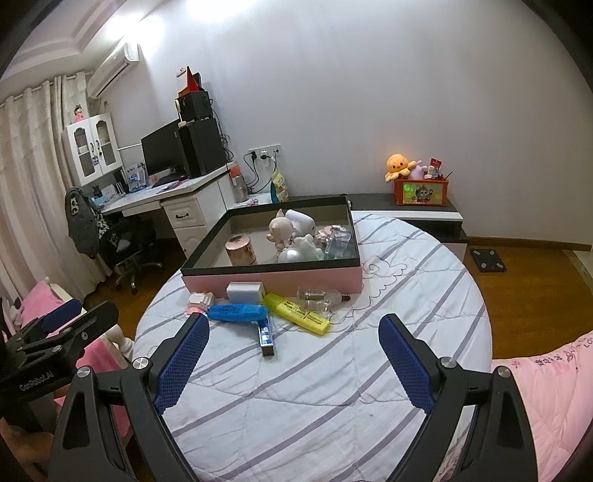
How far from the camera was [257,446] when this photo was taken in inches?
6.10

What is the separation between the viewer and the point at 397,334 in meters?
0.089

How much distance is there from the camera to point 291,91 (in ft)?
3.871

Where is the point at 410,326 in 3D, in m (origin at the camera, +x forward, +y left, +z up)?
(0.239, -0.143, -0.086)

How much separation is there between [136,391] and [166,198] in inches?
56.99

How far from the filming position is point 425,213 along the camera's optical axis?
108.0cm

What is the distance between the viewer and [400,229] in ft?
1.372

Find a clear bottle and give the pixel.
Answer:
[318, 297]

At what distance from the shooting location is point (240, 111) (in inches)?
52.31

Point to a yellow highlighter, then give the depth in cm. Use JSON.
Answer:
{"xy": [302, 314], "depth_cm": 28.3}

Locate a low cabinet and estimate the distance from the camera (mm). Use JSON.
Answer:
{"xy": [407, 215], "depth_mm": 1092}

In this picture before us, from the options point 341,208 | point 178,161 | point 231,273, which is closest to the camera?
point 231,273

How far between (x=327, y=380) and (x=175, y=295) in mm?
297

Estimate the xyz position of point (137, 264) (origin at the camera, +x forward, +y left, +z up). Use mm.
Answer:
(1802, 1453, -94)

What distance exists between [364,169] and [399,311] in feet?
4.259

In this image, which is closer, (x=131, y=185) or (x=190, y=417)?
(x=190, y=417)

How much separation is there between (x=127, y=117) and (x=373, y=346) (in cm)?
260.8

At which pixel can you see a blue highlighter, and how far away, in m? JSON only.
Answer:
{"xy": [237, 312], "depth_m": 0.286}

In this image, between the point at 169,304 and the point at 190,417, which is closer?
the point at 190,417

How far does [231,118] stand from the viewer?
4.490 feet

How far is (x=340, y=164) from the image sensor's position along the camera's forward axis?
1384mm
